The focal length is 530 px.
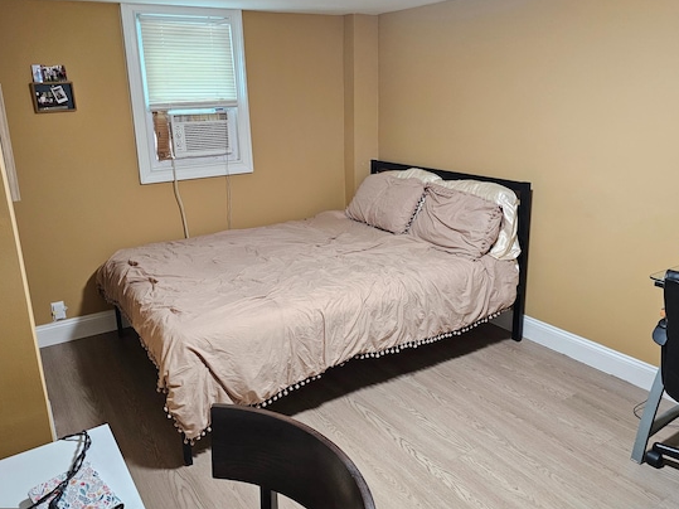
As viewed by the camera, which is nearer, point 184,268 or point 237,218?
point 184,268

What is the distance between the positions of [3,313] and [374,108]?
129 inches

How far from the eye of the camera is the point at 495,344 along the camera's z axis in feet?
11.1

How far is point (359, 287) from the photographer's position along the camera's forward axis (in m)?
2.73

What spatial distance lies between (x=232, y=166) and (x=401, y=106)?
1381 millimetres

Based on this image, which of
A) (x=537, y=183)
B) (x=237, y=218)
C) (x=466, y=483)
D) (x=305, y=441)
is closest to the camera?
(x=305, y=441)

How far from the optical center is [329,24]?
13.3 ft

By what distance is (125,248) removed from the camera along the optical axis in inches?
139

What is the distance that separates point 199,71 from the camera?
3.63 metres

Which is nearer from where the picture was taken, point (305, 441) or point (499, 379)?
point (305, 441)

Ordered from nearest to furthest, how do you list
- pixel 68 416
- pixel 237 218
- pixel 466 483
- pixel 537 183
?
pixel 466 483 < pixel 68 416 < pixel 537 183 < pixel 237 218

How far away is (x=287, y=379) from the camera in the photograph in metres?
2.49

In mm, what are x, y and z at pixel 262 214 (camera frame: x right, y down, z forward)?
(-606, -313, 4129)

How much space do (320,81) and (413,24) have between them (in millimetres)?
823

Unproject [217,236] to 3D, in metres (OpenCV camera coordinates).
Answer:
(-0.86, -0.13, 3.68)

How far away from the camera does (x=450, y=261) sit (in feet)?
10.1

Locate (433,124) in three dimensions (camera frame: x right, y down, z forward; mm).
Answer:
(681, -944, 3809)

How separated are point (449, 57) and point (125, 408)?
296 centimetres

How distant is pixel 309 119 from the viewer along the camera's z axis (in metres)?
4.16

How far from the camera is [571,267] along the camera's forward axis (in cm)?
313

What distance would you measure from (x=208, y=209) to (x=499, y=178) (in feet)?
6.75

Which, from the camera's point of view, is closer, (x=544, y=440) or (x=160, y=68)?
(x=544, y=440)

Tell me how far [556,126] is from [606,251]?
754 millimetres
